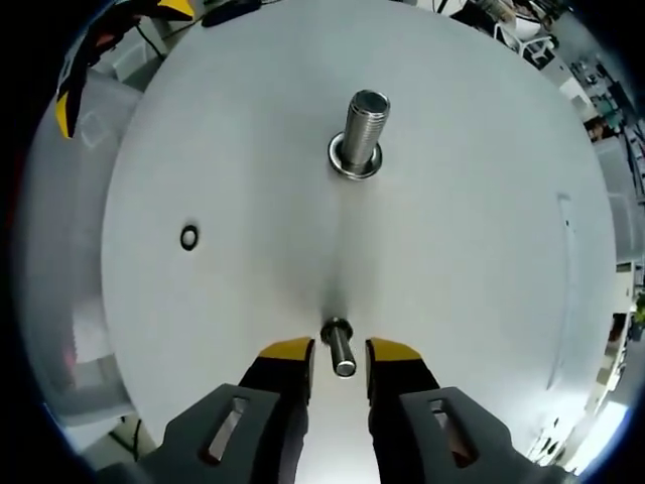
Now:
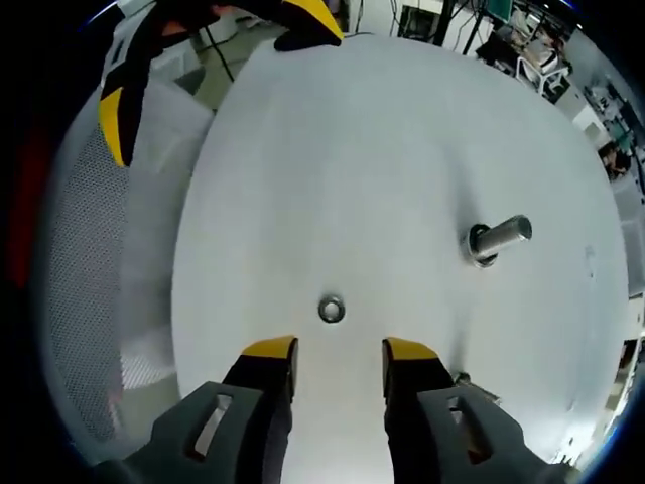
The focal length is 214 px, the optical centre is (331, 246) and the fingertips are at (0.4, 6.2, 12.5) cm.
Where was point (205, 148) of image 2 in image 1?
[132, 127]
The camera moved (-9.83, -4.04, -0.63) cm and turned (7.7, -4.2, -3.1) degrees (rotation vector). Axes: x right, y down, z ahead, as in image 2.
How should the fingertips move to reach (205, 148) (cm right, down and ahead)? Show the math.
Same point in image 1: (132, 127)
Lens distortion: too large to triangulate
Depth by eye ≈ 19.9 cm
Right of the camera ≈ -14.7 cm
Down from the camera ≈ -11.4 cm
From the fingertips = (right, down, depth) - fingertips = (-14.7, -11.4, 19.9) - (0.4, 6.2, 12.5) = (-15.1, -17.6, 7.4) cm
Between the fingers? no
